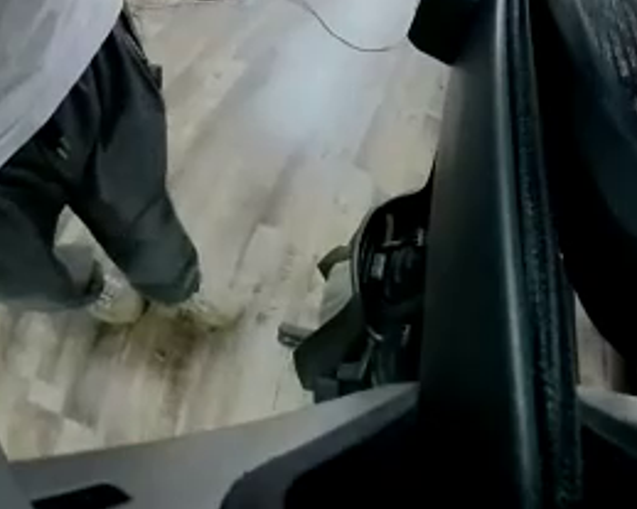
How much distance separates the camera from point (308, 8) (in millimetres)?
1705

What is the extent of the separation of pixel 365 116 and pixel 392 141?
6.25 inches

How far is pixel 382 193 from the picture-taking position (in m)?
1.40

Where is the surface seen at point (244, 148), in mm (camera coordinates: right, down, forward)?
(-274, -365, 1372)

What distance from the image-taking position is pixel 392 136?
4.955 feet

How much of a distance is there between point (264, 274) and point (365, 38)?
4.186ft

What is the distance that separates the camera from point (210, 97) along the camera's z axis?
142.0cm

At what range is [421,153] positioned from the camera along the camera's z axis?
1505mm

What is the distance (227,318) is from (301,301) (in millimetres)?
222

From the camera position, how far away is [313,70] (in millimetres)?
1565

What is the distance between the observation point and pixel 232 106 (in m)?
1.42

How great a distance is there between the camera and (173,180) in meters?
1.28

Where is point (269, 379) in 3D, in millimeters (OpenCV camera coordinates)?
(-150, 354, 1123)

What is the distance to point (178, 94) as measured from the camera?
140.0 centimetres

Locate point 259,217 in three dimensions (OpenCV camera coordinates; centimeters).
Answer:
(-19.4, -11.7, 129.1)

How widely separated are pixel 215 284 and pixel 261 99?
0.73 m

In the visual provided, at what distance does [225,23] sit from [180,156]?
71.1cm

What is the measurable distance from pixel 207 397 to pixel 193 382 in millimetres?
56
